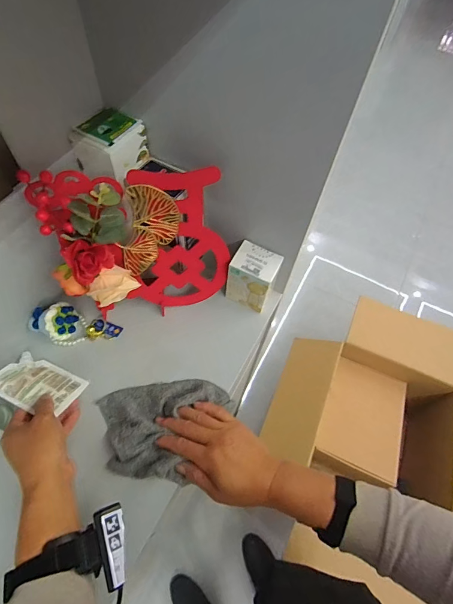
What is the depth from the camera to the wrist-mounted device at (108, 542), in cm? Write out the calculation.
Edge pixels: (106, 507), (118, 590)
Actual span across the line of sight ≈ 8.7 cm
Span in pixels = √((118 − 106)² + (590 − 507)²) = 84 px
Focal length ≈ 340 px
Distance from the camera = focal length × actual span / span in pixels = 340 × 8.7 / 84 = 35.2 cm
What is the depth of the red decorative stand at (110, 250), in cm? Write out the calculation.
Edge pixels: (17, 176), (220, 176)
Actual span across the line of sight ≈ 28.7 cm
Span in pixels = 220 − 17 = 203 px
Distance from the camera = focal length × actual span / span in pixels = 340 × 28.7 / 203 = 48.1 cm
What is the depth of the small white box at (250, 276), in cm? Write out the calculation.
Edge pixels: (263, 247), (238, 303)
Actual span across the line of sight ≈ 9.8 cm
Span in pixels = √((263 − 238)² + (303 − 247)²) = 61 px
Distance from the camera = focal length × actual span / span in pixels = 340 × 9.8 / 61 = 54.6 cm
